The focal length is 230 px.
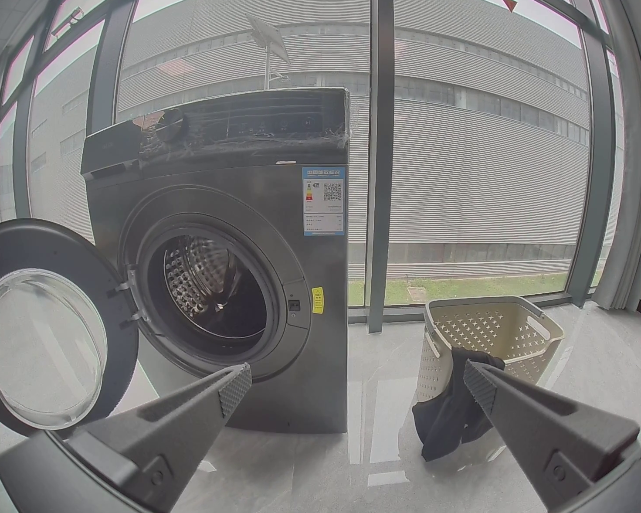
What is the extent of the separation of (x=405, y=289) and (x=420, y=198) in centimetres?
46.6

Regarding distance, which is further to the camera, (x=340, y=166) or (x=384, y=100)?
(x=384, y=100)

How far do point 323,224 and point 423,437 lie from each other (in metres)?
0.595

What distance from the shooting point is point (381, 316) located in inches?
39.92

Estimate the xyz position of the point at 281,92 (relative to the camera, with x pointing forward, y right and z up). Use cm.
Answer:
(30.8, -6.8, 25.6)

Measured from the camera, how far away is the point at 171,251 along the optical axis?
522mm

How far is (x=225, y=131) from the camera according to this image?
322 millimetres

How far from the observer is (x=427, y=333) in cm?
55.4

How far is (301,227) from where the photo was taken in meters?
0.370

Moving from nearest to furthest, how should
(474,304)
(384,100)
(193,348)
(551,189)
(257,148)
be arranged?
(257,148) → (193,348) → (474,304) → (384,100) → (551,189)

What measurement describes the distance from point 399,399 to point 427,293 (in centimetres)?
60.6

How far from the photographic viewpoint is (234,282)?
576mm

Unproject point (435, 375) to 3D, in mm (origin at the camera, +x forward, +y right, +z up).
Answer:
(503, 292, -315)

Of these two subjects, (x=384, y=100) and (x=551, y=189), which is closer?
(x=384, y=100)

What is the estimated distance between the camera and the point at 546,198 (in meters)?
0.875

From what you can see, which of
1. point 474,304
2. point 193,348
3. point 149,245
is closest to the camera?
point 149,245

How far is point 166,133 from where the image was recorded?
0.326 meters

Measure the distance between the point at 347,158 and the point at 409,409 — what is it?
75.9 cm

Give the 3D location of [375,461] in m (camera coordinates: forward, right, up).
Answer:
(0.476, 0.131, -0.563)

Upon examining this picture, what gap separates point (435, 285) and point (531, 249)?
2.164 feet

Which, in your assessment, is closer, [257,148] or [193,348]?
[257,148]

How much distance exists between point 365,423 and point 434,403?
0.850 feet

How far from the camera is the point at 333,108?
12.11 inches
